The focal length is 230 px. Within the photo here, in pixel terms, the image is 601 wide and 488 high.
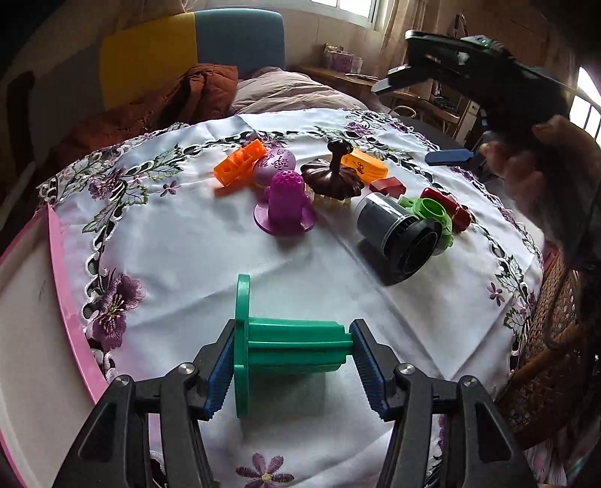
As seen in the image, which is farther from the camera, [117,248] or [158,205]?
[158,205]

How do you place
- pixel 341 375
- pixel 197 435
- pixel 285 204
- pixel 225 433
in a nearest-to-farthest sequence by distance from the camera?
1. pixel 197 435
2. pixel 225 433
3. pixel 341 375
4. pixel 285 204

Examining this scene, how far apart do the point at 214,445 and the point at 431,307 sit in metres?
0.182

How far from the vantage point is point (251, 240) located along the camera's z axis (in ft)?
0.613

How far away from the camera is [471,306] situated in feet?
0.544

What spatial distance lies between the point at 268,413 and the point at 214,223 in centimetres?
15.5

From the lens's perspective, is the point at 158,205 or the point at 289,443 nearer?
the point at 289,443

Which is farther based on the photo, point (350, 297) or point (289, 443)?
point (350, 297)

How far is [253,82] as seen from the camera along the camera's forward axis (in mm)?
550

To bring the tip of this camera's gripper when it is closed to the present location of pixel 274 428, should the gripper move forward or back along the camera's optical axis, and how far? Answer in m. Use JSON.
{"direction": "back", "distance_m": 0.027}

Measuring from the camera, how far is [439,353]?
0.452ft

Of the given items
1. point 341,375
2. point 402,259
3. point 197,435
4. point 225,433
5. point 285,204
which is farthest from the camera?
point 285,204

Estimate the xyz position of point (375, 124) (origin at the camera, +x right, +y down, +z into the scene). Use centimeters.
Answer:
(17.9, -30.7, 42.4)

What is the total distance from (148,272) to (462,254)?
30.4cm

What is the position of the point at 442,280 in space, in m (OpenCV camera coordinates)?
(0.135, 0.017, 0.181)

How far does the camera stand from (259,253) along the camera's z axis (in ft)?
0.586

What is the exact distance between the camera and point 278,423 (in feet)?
0.347

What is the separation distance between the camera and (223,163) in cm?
21.1

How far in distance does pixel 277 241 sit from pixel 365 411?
143 mm

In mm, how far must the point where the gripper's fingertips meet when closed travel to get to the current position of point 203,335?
59

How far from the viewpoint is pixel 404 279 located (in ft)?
0.583

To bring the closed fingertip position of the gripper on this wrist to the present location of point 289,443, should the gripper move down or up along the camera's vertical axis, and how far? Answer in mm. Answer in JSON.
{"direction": "down", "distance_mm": 65}

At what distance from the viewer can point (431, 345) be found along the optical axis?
0.465ft

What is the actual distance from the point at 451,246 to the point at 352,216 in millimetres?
120

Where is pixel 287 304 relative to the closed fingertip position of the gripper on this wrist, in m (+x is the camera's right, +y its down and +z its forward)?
(-0.005, -0.006, 0.024)

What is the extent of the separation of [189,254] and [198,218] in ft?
0.137

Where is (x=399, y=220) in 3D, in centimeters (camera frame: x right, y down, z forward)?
(7.7, -3.1, 15.7)
